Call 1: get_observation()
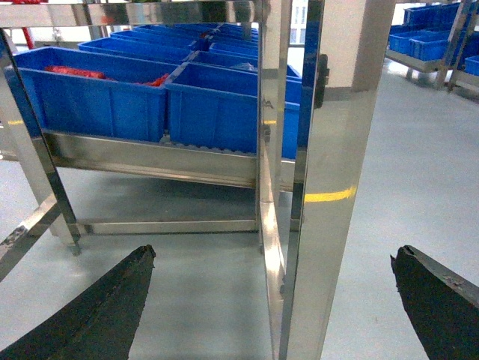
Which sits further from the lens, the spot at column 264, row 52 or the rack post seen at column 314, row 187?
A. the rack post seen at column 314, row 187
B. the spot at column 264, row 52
B
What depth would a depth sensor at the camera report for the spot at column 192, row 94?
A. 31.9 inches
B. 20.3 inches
A
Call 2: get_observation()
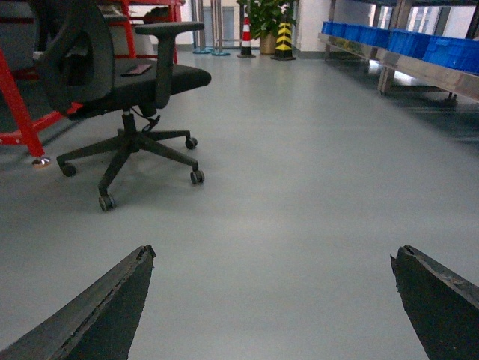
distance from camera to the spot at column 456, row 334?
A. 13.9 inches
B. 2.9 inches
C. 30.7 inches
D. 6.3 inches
B
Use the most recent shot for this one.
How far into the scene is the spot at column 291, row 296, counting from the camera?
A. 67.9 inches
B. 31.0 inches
B
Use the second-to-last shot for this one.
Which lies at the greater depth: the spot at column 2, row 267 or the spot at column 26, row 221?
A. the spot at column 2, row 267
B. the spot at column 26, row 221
B
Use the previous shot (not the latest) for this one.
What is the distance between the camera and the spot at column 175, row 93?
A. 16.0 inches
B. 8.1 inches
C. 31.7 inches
C
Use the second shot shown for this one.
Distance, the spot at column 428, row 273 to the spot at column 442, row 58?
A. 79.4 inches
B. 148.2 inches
A
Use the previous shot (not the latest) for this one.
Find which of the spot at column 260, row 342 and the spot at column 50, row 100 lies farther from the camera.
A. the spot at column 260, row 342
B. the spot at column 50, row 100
B
